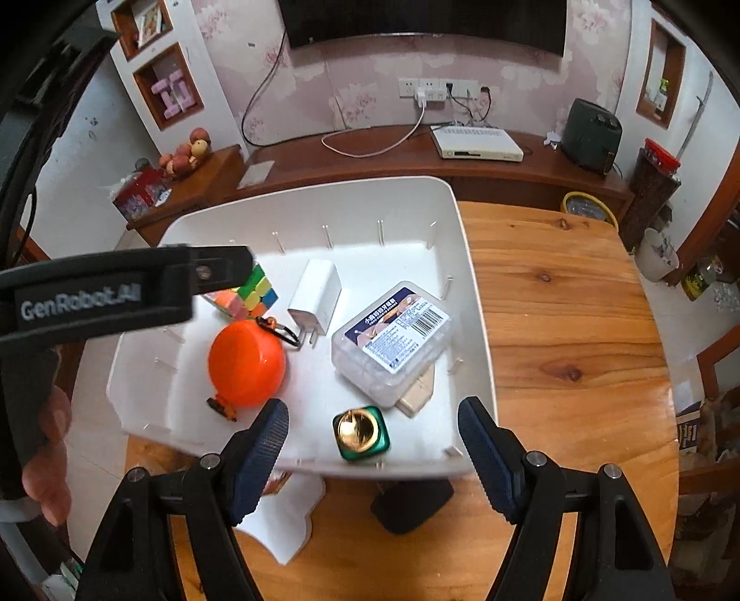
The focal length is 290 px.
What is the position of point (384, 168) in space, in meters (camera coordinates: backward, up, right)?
(-0.862, 0.534, 0.033)

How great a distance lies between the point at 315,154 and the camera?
3.205 feet

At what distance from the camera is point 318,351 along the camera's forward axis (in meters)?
0.260

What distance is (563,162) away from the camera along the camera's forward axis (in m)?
0.846

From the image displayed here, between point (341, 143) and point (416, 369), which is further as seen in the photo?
point (341, 143)

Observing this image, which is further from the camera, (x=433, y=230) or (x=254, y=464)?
(x=433, y=230)

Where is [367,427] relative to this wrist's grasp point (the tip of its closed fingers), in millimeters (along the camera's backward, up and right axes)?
(-61, -34, -6)

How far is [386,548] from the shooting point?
17.6 centimetres

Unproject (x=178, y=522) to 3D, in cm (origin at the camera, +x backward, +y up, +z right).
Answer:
(-18.7, -20.0, -20.0)

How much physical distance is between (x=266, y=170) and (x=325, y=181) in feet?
1.000

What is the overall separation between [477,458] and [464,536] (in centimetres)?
15.0

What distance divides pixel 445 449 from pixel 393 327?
0.347 feet

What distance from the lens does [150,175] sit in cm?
75.3

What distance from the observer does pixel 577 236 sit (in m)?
0.299

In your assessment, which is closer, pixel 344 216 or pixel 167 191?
pixel 344 216

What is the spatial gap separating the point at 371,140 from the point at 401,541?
1219 mm

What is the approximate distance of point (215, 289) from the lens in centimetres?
9.9

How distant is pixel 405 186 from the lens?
24.3 cm

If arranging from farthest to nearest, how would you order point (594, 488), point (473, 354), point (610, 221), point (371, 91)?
point (371, 91) → point (610, 221) → point (473, 354) → point (594, 488)

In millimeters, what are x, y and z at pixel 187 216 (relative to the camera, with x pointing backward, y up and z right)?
(-259, 127, -215)

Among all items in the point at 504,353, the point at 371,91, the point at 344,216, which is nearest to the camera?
the point at 504,353

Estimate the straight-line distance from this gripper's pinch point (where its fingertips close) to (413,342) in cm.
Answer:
7.3

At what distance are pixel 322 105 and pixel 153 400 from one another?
1.253m

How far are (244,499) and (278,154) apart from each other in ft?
4.317

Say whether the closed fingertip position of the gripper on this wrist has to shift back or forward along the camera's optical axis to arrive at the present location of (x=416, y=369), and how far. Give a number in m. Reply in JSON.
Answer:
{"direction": "forward", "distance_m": 0.064}

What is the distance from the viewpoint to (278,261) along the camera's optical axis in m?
0.317

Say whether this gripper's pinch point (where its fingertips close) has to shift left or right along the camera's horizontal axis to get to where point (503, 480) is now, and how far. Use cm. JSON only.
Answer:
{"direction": "right", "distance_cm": 3.7}
